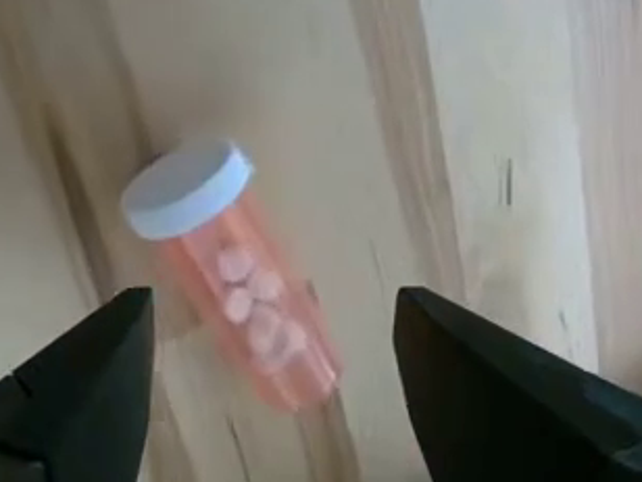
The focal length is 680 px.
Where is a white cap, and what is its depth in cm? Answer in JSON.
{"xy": [186, 188], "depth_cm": 15.7}
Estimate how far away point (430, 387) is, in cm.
9.3
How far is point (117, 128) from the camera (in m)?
0.16
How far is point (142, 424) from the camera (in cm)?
9.4
